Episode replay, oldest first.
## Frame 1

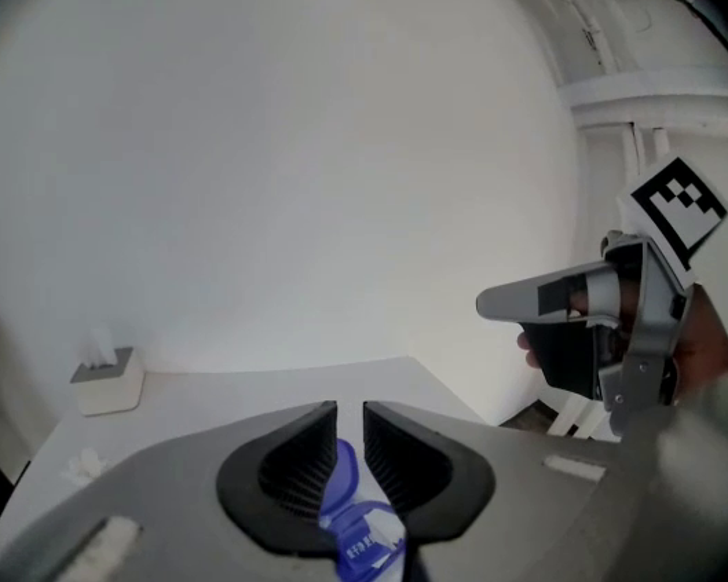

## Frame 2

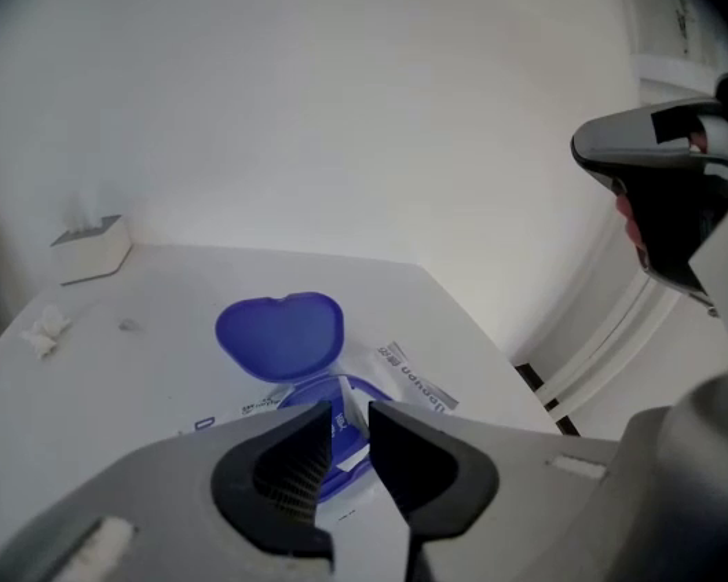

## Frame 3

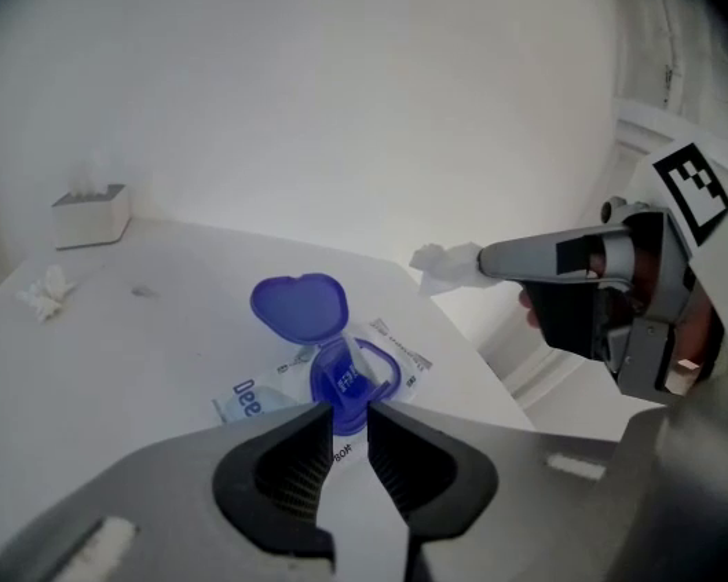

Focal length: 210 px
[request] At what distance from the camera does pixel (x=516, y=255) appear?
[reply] It's roughly 12.4 cm from the lens.
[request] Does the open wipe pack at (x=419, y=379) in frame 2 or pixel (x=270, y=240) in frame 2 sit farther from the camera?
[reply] My answer is pixel (x=270, y=240) in frame 2.
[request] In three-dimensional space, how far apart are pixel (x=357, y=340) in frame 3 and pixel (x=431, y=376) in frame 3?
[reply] Estimated: 11.9 cm.
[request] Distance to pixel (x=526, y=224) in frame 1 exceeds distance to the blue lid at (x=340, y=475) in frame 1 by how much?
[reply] by 46.9 cm
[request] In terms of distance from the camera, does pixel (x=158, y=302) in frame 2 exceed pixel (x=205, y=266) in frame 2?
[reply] No
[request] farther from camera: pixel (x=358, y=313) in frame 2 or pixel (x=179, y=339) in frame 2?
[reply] Pixel (x=358, y=313) in frame 2 is further away.
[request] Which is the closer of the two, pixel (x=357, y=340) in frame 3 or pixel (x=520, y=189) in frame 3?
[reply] Pixel (x=357, y=340) in frame 3 sits closer.
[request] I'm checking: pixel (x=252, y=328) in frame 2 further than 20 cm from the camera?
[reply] No
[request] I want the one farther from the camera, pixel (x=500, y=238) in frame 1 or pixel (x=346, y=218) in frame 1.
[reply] My answer is pixel (x=500, y=238) in frame 1.
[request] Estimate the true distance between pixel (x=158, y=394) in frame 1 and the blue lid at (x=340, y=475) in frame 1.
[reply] About 37.5 cm apart.
